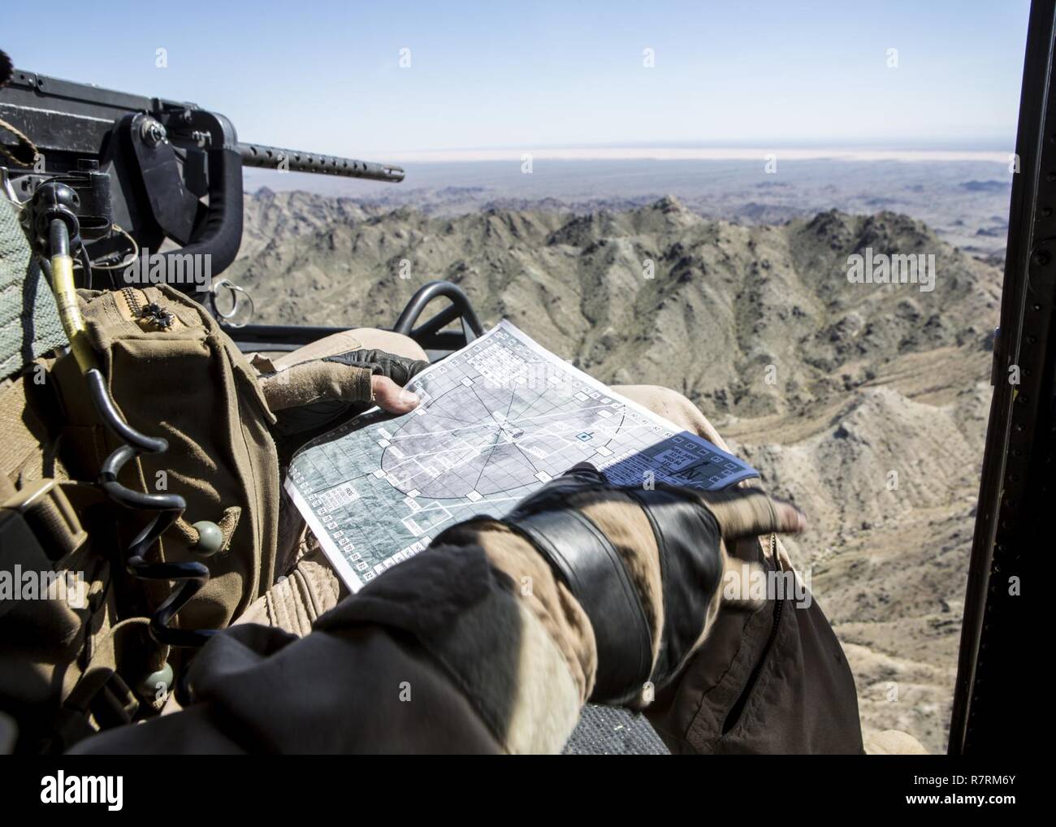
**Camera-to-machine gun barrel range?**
191.5 cm

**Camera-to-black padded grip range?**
143.9 cm

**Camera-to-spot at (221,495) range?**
77.6 cm

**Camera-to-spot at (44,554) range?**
65.4 cm

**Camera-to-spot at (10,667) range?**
64.6 cm

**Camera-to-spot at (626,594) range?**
59.3 cm

